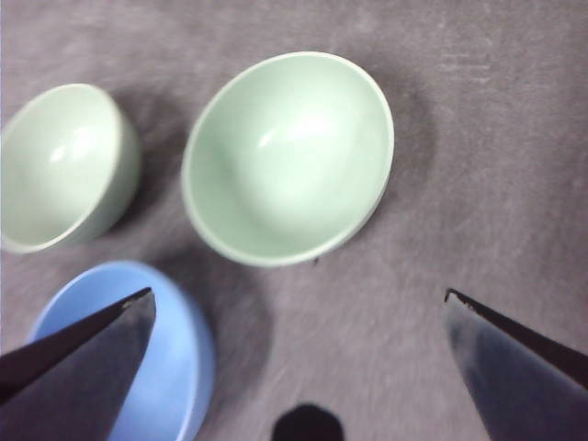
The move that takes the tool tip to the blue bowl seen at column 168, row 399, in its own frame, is 93 mm to the left, 149 mm down and 120 mm forward.
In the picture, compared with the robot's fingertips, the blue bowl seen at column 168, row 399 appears lower.
